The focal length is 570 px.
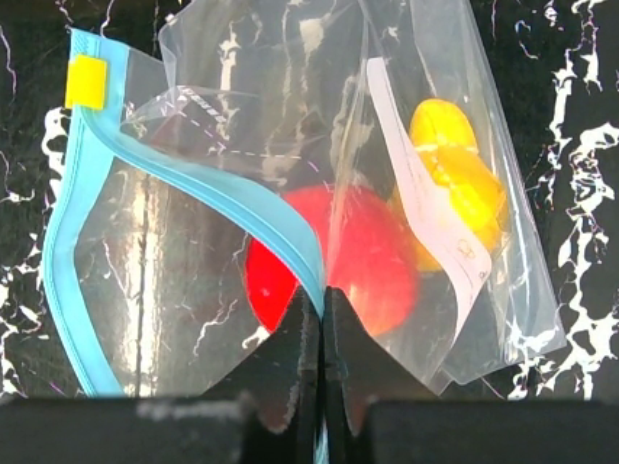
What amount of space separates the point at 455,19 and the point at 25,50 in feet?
0.810

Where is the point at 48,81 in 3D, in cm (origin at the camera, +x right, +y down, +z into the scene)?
(-15.2, -8.7, 33.2)

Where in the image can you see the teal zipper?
[206,184]

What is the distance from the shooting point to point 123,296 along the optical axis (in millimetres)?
344

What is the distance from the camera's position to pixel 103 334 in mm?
348

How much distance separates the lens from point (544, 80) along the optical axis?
0.313 metres

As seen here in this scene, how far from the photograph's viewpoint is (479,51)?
313 millimetres

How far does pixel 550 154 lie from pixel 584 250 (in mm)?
59

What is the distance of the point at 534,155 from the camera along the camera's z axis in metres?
0.319

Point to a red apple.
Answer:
(366, 257)

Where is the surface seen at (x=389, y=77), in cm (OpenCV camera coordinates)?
(4.4, -8.6, 31.4)

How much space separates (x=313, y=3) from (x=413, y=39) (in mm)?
59

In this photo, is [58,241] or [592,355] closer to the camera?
[58,241]

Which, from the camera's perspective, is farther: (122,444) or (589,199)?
(589,199)

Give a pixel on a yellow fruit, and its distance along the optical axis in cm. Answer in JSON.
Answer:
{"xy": [453, 170], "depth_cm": 28.0}

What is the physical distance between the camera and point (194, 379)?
0.348m

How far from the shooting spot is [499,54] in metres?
0.313

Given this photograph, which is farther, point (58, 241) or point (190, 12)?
point (190, 12)

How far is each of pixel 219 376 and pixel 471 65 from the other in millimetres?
234

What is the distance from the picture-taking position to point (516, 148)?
31.9cm
